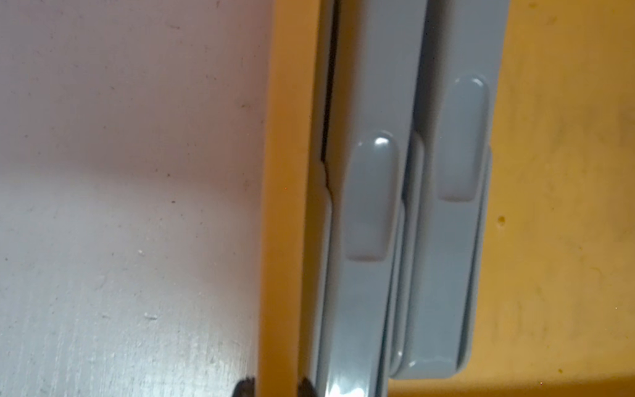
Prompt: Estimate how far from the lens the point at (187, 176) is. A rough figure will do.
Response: 5 in.

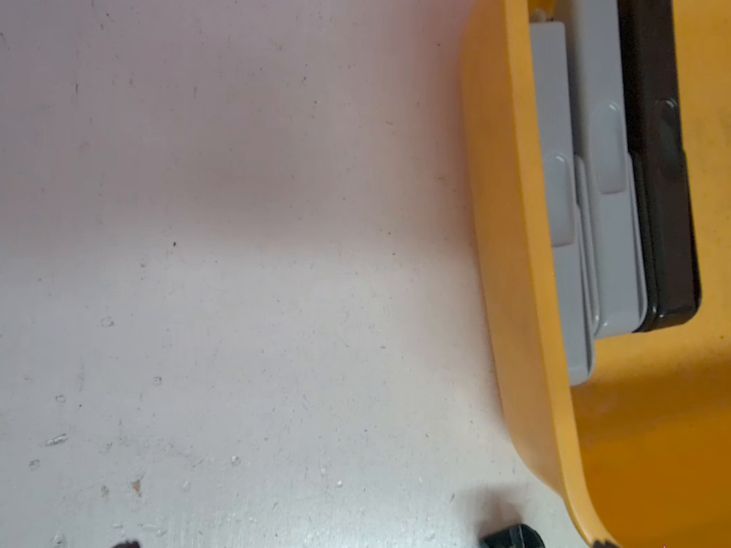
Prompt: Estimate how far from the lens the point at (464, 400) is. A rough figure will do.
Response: 8 in.

